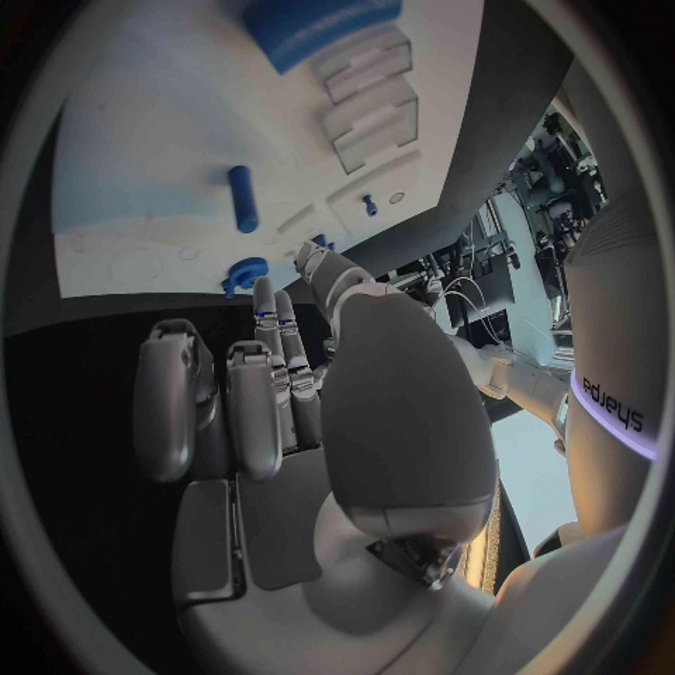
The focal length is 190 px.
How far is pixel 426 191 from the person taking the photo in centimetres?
22.9

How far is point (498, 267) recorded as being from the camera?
42.35 inches

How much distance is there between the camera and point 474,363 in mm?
364

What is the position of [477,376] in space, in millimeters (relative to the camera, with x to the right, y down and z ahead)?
(345, 75, 369)

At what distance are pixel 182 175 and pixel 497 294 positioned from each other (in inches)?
66.99

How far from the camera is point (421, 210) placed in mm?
283

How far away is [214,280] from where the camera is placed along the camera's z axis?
247 mm

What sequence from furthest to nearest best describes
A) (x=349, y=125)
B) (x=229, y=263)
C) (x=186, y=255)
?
(x=229, y=263)
(x=186, y=255)
(x=349, y=125)

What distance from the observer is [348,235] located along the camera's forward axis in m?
0.283

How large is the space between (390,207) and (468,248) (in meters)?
1.275

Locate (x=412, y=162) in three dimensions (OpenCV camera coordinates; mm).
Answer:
(87, -151, 161)

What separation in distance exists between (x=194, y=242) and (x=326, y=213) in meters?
0.153

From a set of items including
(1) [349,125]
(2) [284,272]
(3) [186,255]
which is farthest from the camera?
(2) [284,272]

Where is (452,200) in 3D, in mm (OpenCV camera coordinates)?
(227, -207, 281)

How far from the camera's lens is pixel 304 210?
19.5 cm

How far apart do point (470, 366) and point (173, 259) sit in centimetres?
54.2

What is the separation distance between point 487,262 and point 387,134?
1.573 m

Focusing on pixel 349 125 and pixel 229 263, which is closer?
pixel 349 125

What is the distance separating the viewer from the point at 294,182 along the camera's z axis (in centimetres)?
15.1

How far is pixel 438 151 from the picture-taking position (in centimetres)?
15.2

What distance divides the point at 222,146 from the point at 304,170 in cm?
7.3

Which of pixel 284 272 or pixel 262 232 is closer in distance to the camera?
pixel 262 232
